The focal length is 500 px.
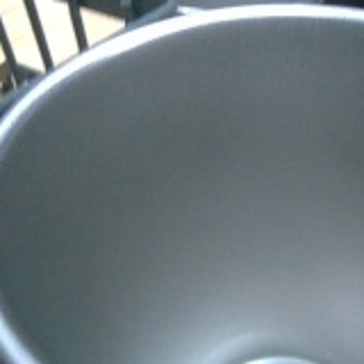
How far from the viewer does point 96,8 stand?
13.9cm

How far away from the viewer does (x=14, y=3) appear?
15.19 inches

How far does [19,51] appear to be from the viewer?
33.2cm

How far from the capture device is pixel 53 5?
37.9cm

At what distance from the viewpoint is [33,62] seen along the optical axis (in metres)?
0.32
